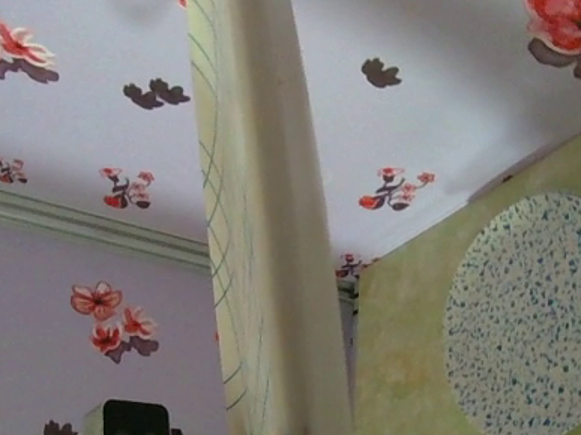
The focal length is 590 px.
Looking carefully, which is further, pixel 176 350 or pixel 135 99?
pixel 176 350

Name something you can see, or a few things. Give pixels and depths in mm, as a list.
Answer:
- speckled plate (541,317): 549 mm

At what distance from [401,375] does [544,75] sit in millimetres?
419

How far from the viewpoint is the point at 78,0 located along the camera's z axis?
1.727ft

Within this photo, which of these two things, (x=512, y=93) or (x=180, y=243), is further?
(x=180, y=243)

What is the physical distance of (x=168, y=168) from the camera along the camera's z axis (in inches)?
29.20

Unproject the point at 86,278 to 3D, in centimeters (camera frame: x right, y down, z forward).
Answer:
(-29.3, 8.9, 85.5)

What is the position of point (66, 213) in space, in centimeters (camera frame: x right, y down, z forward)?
(-31.6, -0.4, 85.1)

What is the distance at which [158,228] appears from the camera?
0.889m

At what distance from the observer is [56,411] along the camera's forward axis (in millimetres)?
770

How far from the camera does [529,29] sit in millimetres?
491

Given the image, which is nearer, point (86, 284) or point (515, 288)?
point (515, 288)

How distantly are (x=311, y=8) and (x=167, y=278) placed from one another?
0.524 metres

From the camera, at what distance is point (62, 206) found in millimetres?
851

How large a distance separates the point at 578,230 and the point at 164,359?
1.937 ft

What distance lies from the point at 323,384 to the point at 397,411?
28.95 inches

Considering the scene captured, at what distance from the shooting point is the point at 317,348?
0.210 feet

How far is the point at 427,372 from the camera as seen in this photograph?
2.334 ft
